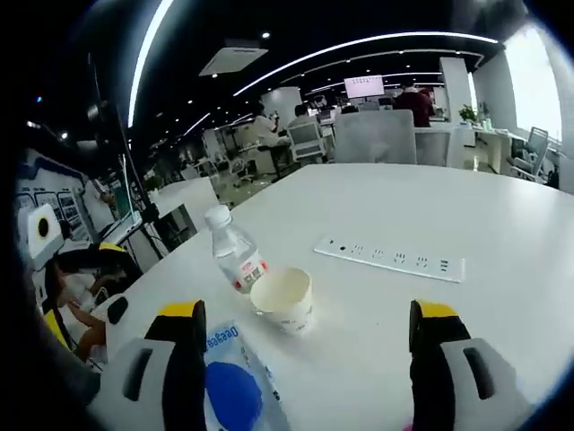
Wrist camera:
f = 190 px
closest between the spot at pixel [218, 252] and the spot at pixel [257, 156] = The spot at pixel [218, 252].
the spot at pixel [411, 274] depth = 270 mm.
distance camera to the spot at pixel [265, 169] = 4137 mm.
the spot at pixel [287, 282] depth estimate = 233 mm.
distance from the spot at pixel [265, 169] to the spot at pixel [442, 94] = 4872 mm.
